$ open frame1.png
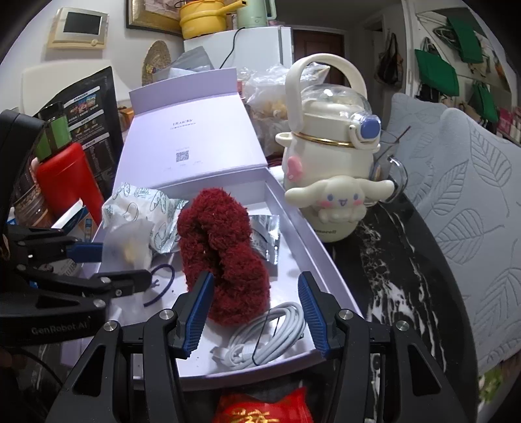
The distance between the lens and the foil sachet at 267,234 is 203 millimetres.
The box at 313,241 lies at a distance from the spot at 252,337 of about 94 millimetres.
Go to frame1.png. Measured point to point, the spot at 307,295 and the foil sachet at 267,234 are 108 millimetres apart.
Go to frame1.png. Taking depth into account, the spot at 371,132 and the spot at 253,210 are 182 millimetres apart.
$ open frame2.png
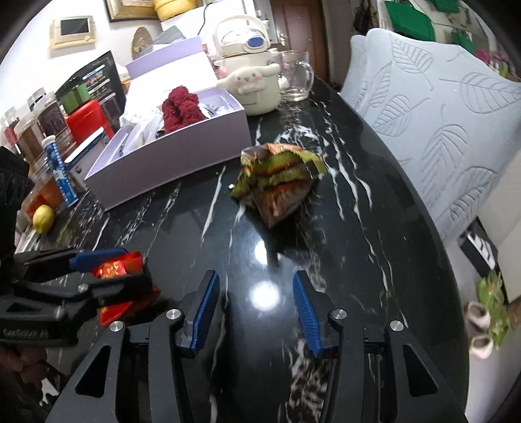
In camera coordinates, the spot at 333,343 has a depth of 62 millimetres.
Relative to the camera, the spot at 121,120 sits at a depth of 264 millimetres.
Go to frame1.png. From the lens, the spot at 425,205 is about 305 millimetres away.
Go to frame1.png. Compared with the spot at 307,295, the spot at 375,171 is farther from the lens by 61 millimetres.
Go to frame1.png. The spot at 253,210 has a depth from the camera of 275 millimetres.
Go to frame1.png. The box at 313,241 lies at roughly 160 millimetres from the camera.
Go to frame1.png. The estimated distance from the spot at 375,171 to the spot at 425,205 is 281 millimetres.
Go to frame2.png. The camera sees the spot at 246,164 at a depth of 116 millimetres.
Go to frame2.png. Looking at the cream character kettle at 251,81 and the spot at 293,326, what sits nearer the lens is the spot at 293,326.
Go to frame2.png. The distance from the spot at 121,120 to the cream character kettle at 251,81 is 234 millimetres.
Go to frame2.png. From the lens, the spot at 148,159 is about 201 millimetres away.
